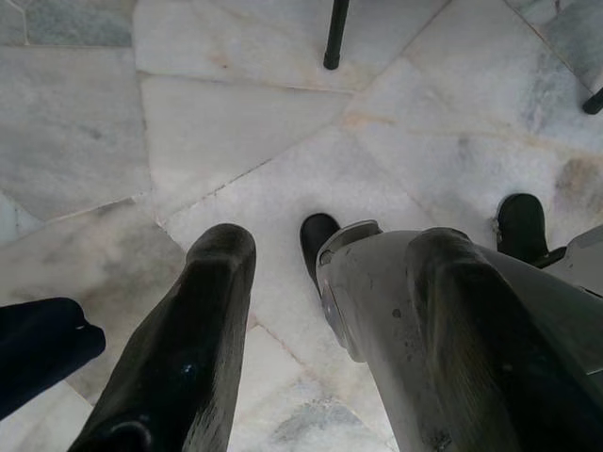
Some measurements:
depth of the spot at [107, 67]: 59.6 centimeters
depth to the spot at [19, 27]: 59.4 centimeters
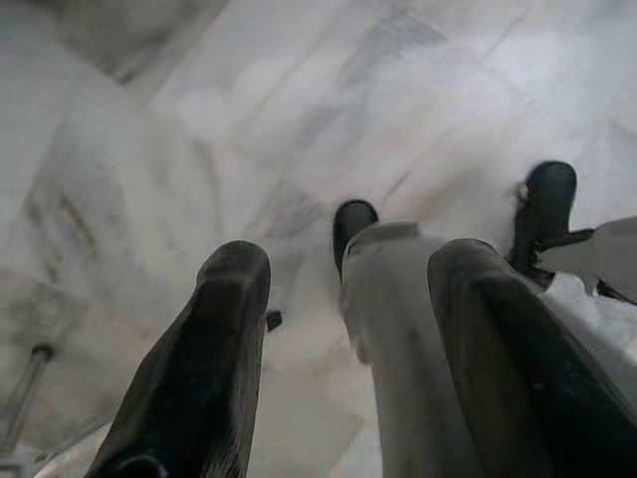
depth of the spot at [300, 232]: 59.8 centimeters
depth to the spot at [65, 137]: 58.7 centimeters
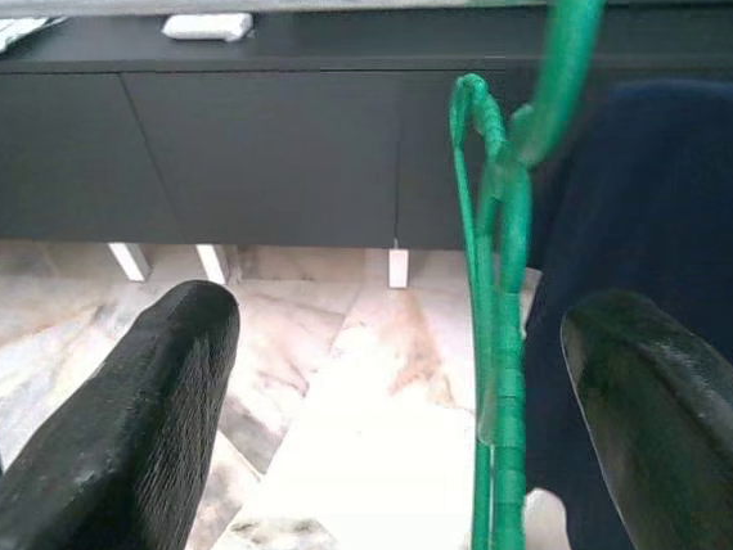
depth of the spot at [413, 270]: 117.9 centimeters
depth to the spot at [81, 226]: 93.9 centimeters
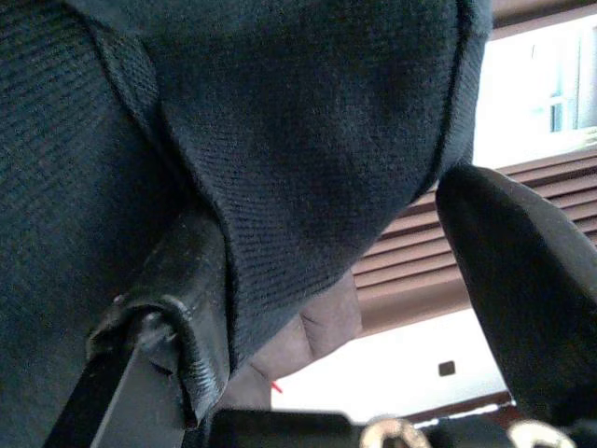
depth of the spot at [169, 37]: 8.7 centimeters
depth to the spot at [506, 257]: 7.3 centimeters
